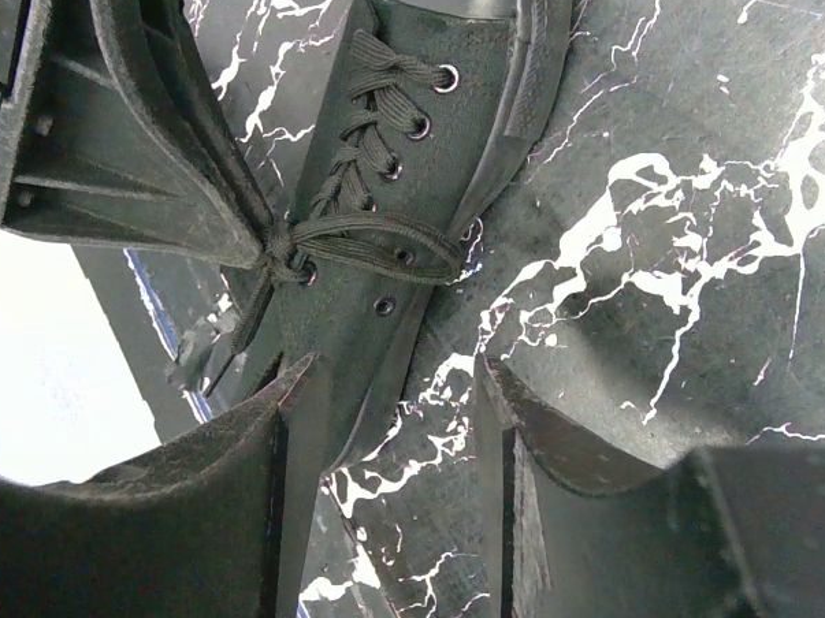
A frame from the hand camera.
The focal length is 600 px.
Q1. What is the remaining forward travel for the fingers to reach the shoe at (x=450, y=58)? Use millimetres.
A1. 94 millimetres

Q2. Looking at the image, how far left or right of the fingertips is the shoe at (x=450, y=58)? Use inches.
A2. 0.6 inches right

